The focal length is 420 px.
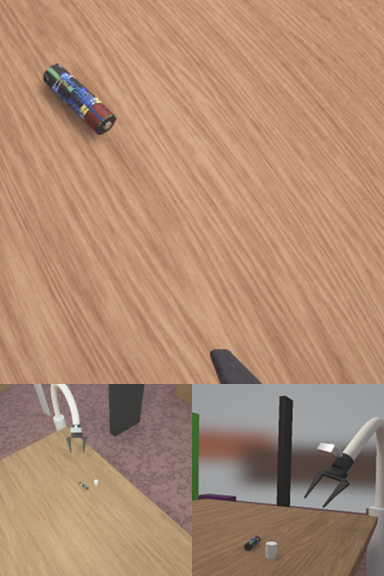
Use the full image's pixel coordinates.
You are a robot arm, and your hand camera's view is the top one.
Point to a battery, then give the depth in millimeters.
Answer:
(79, 99), 284 millimeters

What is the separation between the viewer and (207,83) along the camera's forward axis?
1.188ft

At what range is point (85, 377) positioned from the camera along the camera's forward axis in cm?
20.4

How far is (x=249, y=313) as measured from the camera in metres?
0.257

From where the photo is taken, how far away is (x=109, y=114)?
283mm

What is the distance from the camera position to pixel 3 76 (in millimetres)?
297

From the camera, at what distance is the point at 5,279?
0.713 ft

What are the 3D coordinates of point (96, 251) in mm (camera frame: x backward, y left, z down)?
(-245, 57, 36)

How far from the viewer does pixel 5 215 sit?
23.8cm

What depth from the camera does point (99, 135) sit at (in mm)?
293
